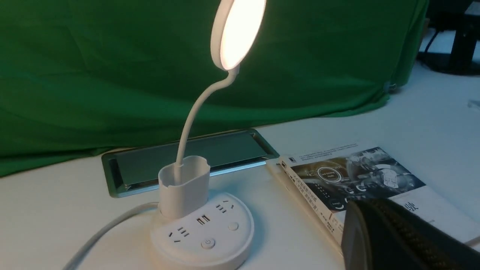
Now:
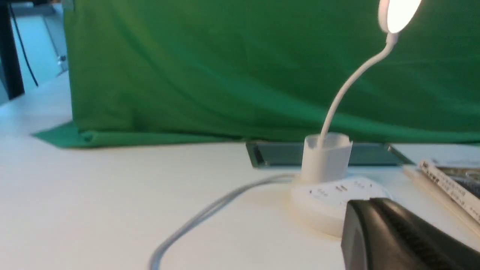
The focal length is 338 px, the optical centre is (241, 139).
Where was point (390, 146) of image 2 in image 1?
[255, 133]
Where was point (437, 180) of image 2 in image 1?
[293, 180]
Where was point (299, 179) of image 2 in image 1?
[159, 215]
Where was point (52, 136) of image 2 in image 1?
out of view
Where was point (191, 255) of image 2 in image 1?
out of view
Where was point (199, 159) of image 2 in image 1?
[41, 196]
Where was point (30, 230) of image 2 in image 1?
out of view
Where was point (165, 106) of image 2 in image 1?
out of view
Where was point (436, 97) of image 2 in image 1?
[294, 78]
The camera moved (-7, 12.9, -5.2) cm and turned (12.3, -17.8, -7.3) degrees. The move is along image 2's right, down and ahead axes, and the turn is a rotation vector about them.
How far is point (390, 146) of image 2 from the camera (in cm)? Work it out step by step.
Match in image 1: (255, 133)
Lens distortion: small
Without the rotation = (255, 133) rotated by (-12.3, 17.8, 7.3) degrees = (363, 218)
Disparity in y = 218 - 146 = 72 px
Pixels from centre = 218 - 139 = 79 px
Depth = (focal length · move down - pixels from centre · move ahead) / disparity = (338 · 12.9 - 79 · (-5.2)) / 72 = (4360.2 - (-410.8)) / 72 = 4771 / 72 = 66.3 cm
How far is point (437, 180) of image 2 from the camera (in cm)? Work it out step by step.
Match in image 1: (293, 180)
Lens distortion: small
Without the rotation = (293, 180) rotated by (-12.3, 17.8, 7.3) degrees = (405, 281)
Disparity in y = 281 - 180 = 101 px
Pixels from centre = 281 - 139 = 142 px
Depth = (focal length · move down - pixels from centre · move ahead) / disparity = (338 · 12.9 - 142 · (-5.2)) / 101 = (4360.2 - (-738.4)) / 101 = 5098.6 / 101 = 50.5 cm
